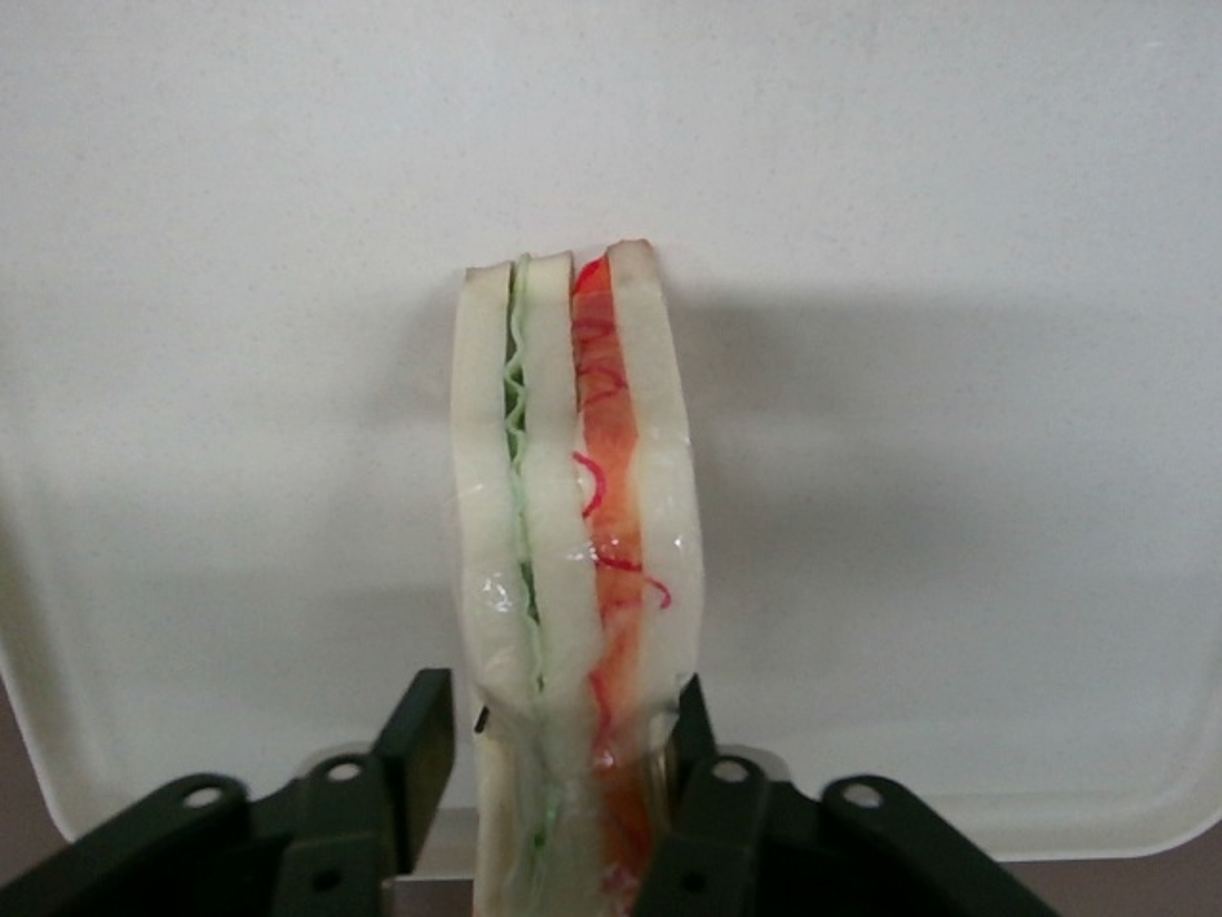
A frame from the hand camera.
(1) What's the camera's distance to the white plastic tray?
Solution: approximately 18.8 cm
